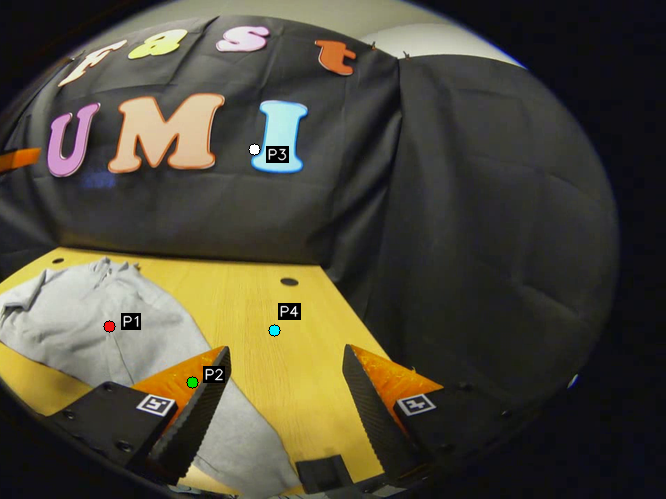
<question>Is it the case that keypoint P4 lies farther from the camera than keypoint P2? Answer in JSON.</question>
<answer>{"answer": true}</answer>
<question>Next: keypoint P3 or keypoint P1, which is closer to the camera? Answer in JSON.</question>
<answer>{"answer": "keypoint P1"}</answer>
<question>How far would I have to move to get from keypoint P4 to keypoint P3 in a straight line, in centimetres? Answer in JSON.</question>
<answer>{"answer_cm": 60.9}</answer>
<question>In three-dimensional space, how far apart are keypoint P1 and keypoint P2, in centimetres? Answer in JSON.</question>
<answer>{"answer_cm": 36.2}</answer>
